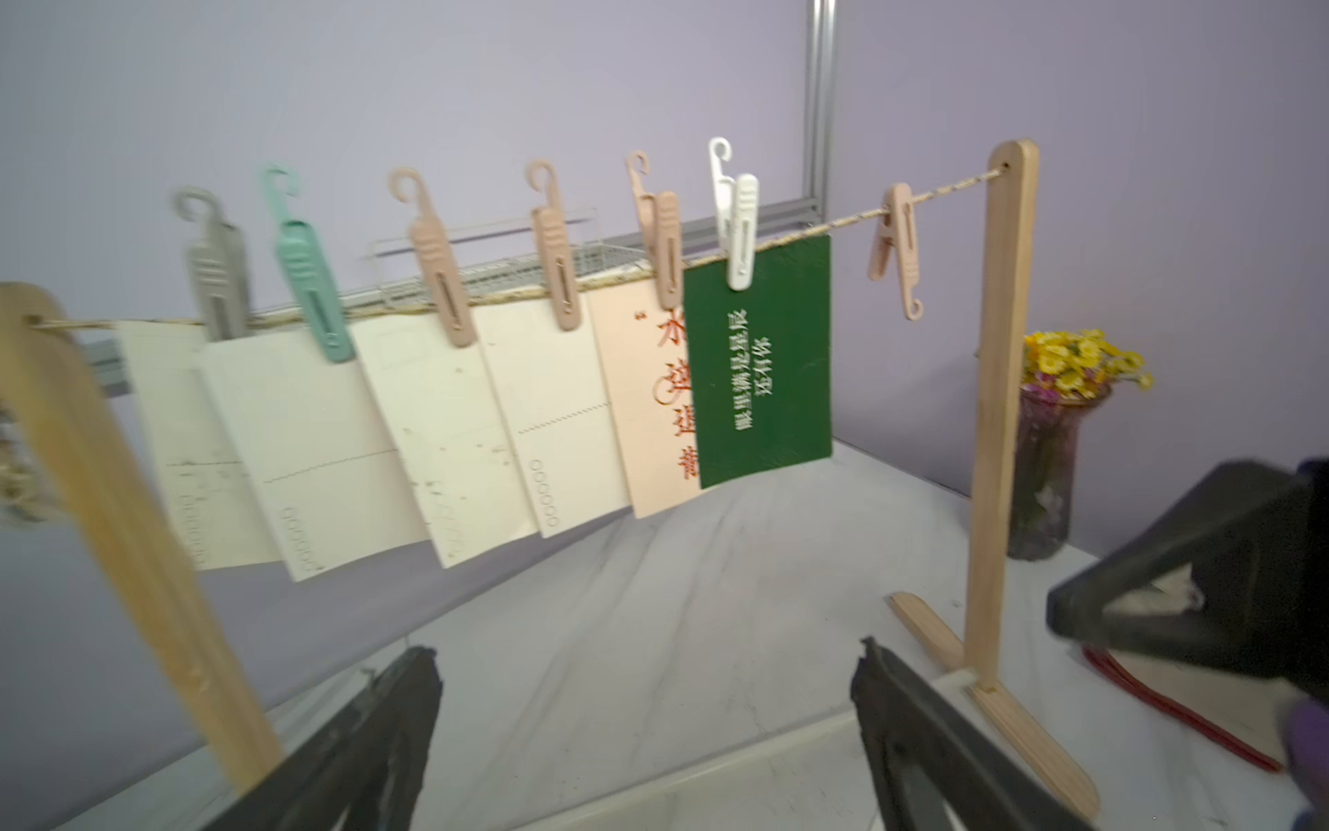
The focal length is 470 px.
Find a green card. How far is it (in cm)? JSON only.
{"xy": [758, 333], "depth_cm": 28.2}
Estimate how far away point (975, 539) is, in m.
0.42
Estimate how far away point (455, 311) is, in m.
0.22
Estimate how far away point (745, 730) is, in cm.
45.5
